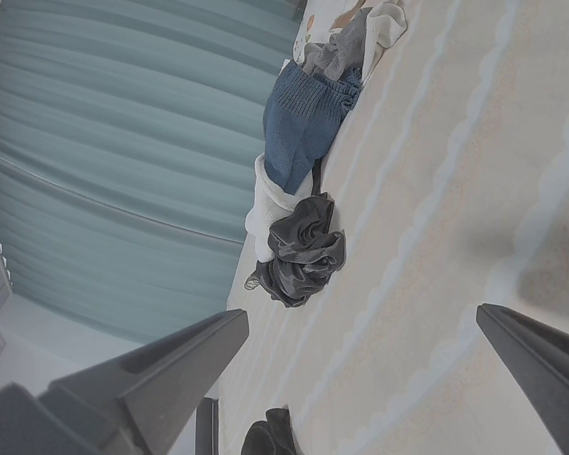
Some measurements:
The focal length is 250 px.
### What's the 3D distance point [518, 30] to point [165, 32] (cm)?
171.1 centimeters

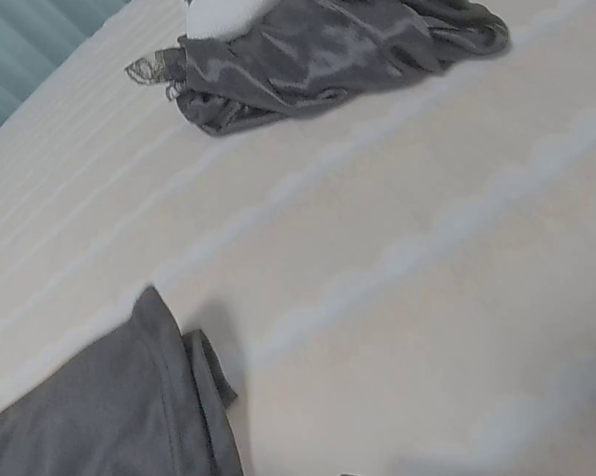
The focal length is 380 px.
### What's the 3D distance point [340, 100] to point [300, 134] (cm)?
3.2 centimeters

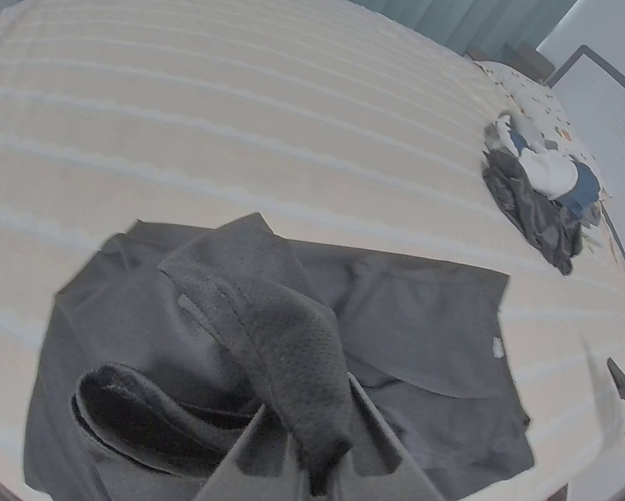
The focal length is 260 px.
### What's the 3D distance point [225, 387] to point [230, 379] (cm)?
0.5 centimeters

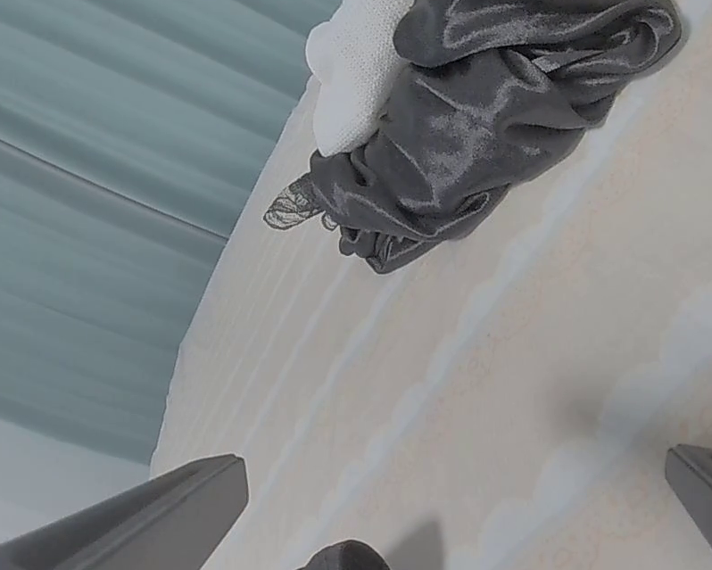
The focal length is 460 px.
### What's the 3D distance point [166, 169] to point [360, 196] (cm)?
154.2 centimeters

